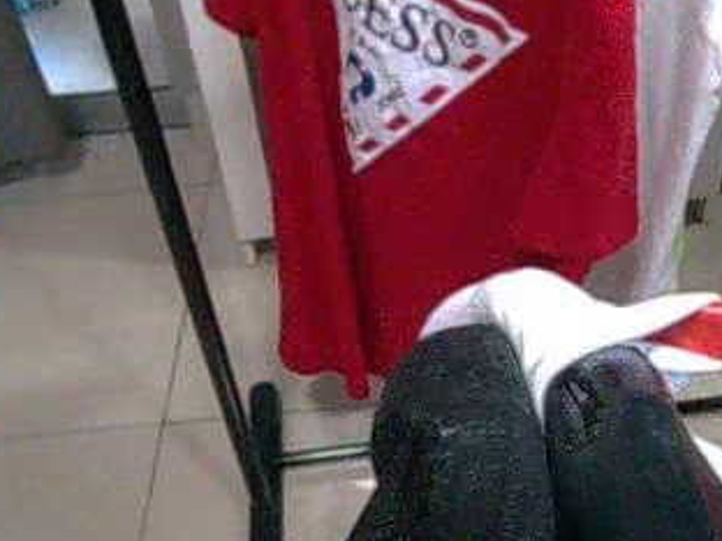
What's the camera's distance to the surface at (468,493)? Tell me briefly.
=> 6.4 cm, roughly.
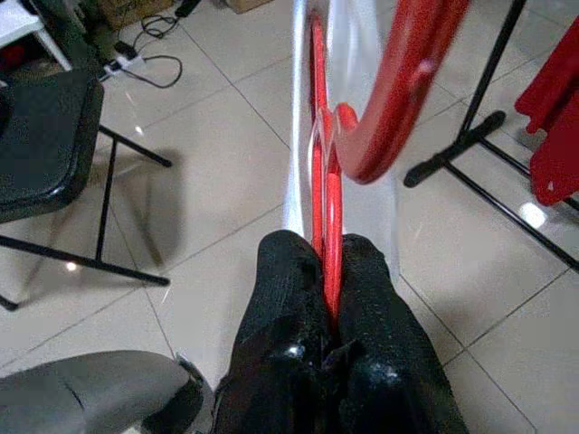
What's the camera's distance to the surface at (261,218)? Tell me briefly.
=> 98.2 cm, roughly.
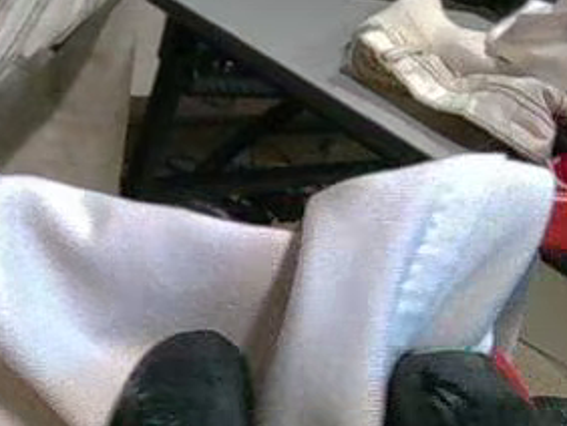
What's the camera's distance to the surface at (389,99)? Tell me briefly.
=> 72.5 cm, roughly.
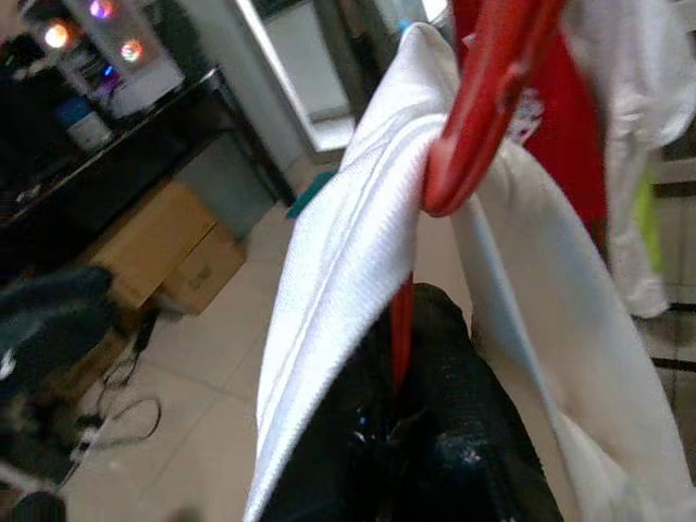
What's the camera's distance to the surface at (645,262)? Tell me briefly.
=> 64.4 cm, roughly.
